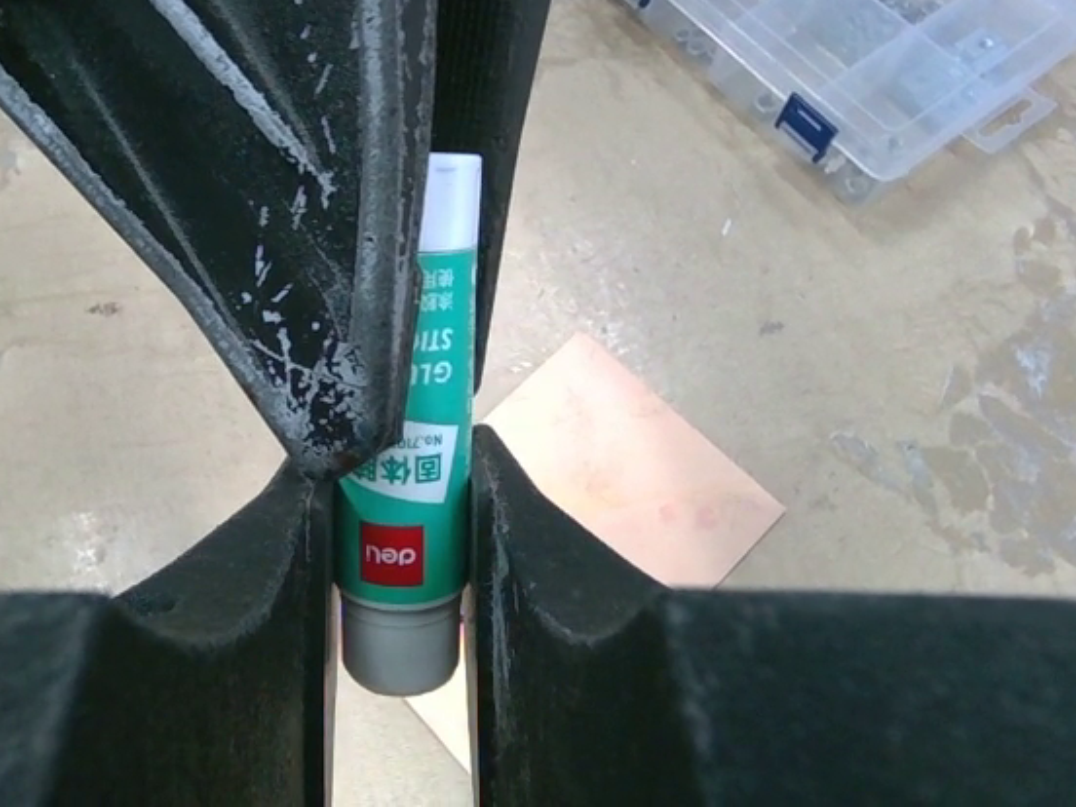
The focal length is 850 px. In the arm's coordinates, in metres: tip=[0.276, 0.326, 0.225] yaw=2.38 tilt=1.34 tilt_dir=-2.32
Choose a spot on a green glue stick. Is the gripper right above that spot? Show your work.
Green glue stick: at (400, 513)
Going straight down, the gripper lands at: (402, 500)
Gap right in the picture: about 0.002 m
Gap up in the picture: about -0.014 m
Picture right, in the arm's axes = (cos(yaw), sin(yaw)) = (cos(2.38), sin(2.38)) = (-0.724, 0.690)
Picture up, in the arm's axes = (-sin(yaw), cos(yaw)) = (-0.690, -0.724)
Move = gap right * picture right + gap up * picture up = 0.002 * (-0.724, 0.690) + (-0.014) * (-0.690, -0.724) = (0.008, 0.012) m
New position = tip + move = (0.276, 0.326) + (0.008, 0.012) = (0.284, 0.338) m
Distance to move = sqrt(0.008^2 + 0.012^2) = 0.014 m
Lined up (within 0.02 m)? 0.014 < 0.02, so yes
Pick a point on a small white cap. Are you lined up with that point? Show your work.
Small white cap: at (400, 642)
Going straight down, the gripper lands at: (402, 500)
Gap right in the picture: about 0.002 m
Gap up in the picture: about -0.028 m
Picture right, in the arm's axes = (cos(yaw), sin(yaw)) = (cos(2.38), sin(2.38)) = (-0.724, 0.690)
Picture up, in the arm's axes = (-sin(yaw), cos(yaw)) = (-0.690, -0.724)
Move = gap right * picture right + gap up * picture up = 0.002 * (-0.724, 0.690) + (-0.028) * (-0.690, -0.724) = (0.018, 0.022) m
New position = tip + move = (0.276, 0.326) + (0.018, 0.022) = (0.294, 0.348) m
Distance to move = sqrt(0.018^2 + 0.022^2) = 0.028 m
Lined up (within 0.02 m)? 0.028 >= 0.02, so no
